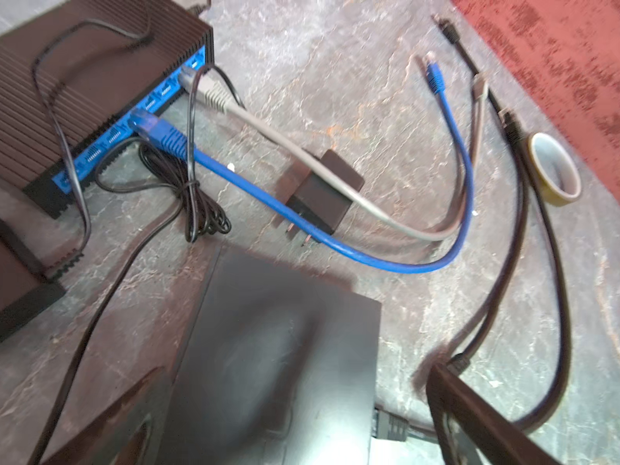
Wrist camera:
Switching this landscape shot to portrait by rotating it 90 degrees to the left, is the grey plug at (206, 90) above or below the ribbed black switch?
Above
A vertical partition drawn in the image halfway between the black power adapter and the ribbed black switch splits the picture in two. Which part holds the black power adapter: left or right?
Right
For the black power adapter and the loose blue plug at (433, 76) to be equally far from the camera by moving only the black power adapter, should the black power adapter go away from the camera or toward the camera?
Away from the camera
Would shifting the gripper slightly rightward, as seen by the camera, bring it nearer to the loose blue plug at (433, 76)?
Yes
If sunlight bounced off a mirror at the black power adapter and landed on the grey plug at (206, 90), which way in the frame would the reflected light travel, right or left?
Left
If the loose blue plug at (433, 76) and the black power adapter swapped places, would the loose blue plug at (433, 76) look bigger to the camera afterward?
Yes
